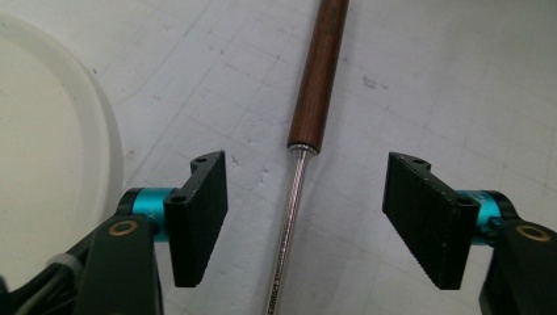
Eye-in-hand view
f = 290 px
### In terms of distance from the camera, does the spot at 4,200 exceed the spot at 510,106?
no

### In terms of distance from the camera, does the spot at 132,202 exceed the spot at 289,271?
no

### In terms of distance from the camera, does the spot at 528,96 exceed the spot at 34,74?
yes

